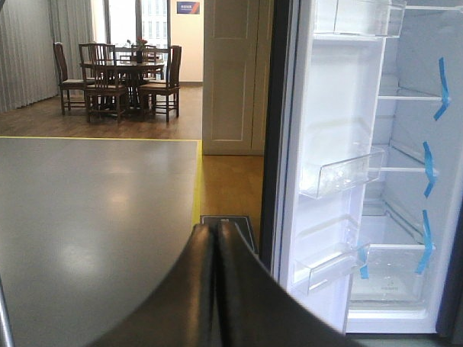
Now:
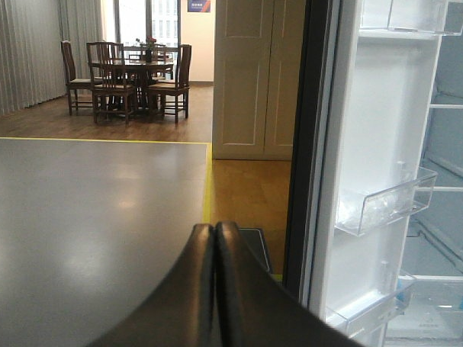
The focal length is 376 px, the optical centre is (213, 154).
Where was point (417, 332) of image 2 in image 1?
[381, 295]
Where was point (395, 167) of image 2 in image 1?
[352, 147]
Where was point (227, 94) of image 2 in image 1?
[216, 93]
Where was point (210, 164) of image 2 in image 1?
[200, 159]
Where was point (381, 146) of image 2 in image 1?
[338, 128]
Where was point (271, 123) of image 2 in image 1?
[258, 120]
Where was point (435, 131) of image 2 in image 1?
[397, 121]
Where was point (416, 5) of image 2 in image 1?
[362, 14]
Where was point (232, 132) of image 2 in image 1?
[220, 129]
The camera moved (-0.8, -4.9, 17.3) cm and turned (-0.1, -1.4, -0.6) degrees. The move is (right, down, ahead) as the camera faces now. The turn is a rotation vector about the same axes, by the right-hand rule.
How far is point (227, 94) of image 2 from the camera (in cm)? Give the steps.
In image 1: (216, 93)
Lens distortion: small
Corrected for the turn = (216, 93) rotated by (0.1, 1.4, 0.6) degrees = (226, 92)
Parallax in y = 92 - 94 = -2 px, too small to triangulate
Depth by eye ≈ 358.0 cm
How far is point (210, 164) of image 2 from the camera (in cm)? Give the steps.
In image 1: (200, 159)
Lens distortion: small
Corrected for the turn = (200, 159) rotated by (0.1, 1.4, 0.6) degrees = (209, 158)
Parallax in y = 158 - 164 = -6 px, too small to triangulate
Depth by eye ≈ 344.0 cm
